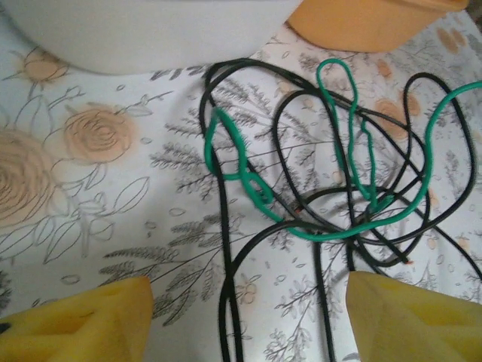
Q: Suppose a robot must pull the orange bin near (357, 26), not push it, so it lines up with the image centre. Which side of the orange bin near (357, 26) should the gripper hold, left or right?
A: left
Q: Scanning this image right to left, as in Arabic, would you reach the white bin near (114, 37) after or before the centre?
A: after
